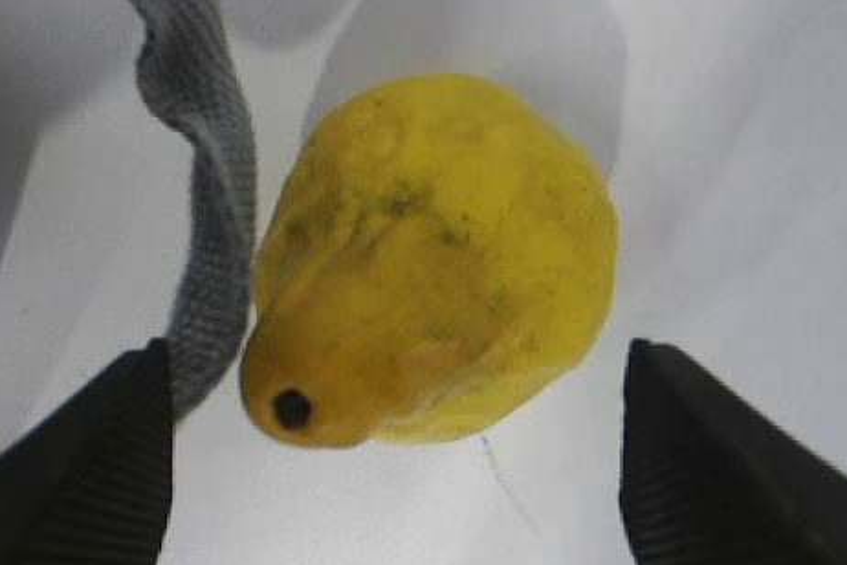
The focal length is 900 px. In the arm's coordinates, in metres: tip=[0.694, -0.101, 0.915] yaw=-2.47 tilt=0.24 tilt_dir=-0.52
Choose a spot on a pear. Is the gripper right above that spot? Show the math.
Pear: pixel (433, 270)
Where the gripper would land: (401, 343)
Offset right in the picture: about 0.005 m
Offset up in the picture: about 0.009 m
Picture right, in the arm's axes = (cos(yaw), sin(yaw)) = (cos(-2.47), sin(-2.47)) = (-0.783, -0.622)
Picture up, in the arm's axes = (-sin(yaw), cos(yaw)) = (0.622, -0.783)
Move = offset right * picture right + offset up * picture up = 0.005 * (-0.783, -0.622) + 0.009 * (0.622, -0.783) = (0.002, -0.010) m
New position = tip + move = (0.694, -0.101) + (0.002, -0.010) = (0.696, -0.111) m
Distance to move = sqrt(0.002^2 + (-0.010)^2) = 0.010 m
Lined up (within 0.02 m)? 0.010 < 0.02, so yes
